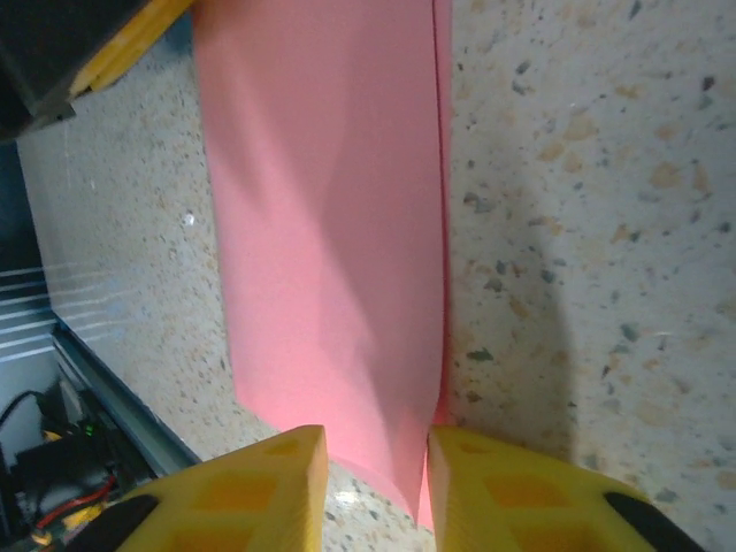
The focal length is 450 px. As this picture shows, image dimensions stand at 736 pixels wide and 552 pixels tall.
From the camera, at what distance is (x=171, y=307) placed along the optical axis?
213 millimetres

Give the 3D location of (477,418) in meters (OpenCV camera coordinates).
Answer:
(0.021, 0.027, 0.089)

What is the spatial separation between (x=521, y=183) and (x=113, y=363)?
357mm

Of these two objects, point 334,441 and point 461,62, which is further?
point 334,441

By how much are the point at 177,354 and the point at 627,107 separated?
0.704ft

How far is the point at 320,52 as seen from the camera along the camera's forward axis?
0.103m

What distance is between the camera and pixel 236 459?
0.076 meters

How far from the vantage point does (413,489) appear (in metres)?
0.106

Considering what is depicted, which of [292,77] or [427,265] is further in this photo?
[292,77]

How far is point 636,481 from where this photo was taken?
6.8cm

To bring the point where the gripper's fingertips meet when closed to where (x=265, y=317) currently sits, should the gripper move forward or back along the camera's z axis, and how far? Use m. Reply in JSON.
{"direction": "forward", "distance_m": 0.052}

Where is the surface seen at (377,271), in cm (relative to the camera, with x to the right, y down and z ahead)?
(0.2, -0.2, 10.2)

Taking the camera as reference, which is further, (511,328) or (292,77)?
(292,77)

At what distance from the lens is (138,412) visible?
12.76 inches

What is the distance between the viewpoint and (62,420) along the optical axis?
2.091 feet

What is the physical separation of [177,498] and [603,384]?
0.216 feet

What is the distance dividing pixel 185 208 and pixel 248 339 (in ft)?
0.204

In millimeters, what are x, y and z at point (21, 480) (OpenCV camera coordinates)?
(-260, 149, 332)

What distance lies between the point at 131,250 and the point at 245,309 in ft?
0.427

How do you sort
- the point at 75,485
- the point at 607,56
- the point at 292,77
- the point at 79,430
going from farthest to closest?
the point at 79,430
the point at 75,485
the point at 292,77
the point at 607,56

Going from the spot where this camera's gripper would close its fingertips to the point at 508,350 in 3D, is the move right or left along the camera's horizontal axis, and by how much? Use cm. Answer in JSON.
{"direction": "right", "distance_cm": 2.4}

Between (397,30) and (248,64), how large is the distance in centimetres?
5.7

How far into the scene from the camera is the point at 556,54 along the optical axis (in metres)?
0.065

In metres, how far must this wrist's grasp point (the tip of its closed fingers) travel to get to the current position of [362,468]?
0.032

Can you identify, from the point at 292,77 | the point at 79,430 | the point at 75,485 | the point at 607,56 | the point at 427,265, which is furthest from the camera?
the point at 79,430

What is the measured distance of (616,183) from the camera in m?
0.063

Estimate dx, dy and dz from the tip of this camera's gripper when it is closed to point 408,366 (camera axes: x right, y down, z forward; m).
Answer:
(0.007, -0.016, 0.007)
